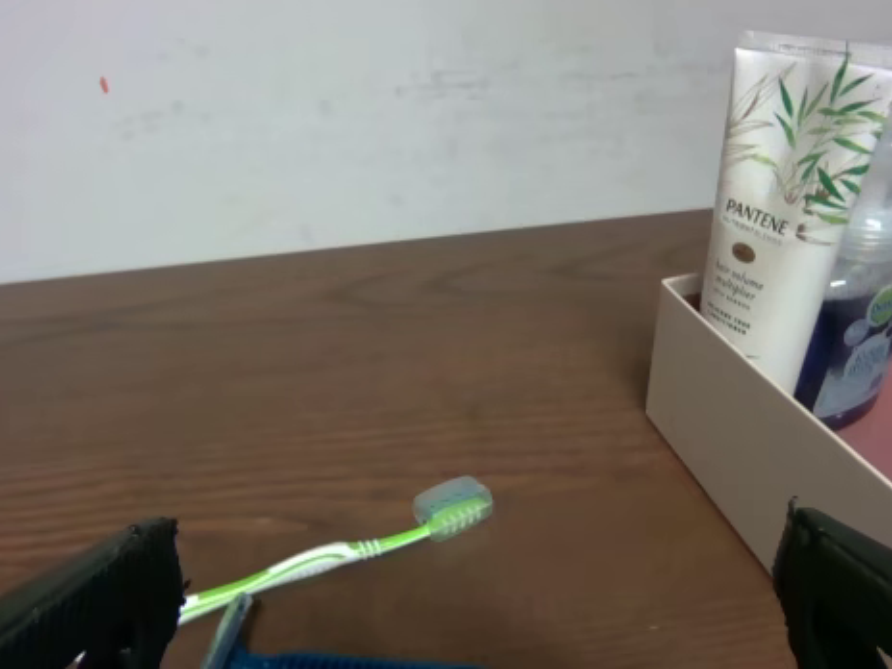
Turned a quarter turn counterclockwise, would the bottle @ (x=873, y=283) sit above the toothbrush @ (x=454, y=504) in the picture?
yes
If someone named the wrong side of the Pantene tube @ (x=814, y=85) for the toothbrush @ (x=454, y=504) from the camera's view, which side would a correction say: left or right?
left
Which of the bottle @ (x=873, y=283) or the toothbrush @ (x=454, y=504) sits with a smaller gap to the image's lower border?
the toothbrush
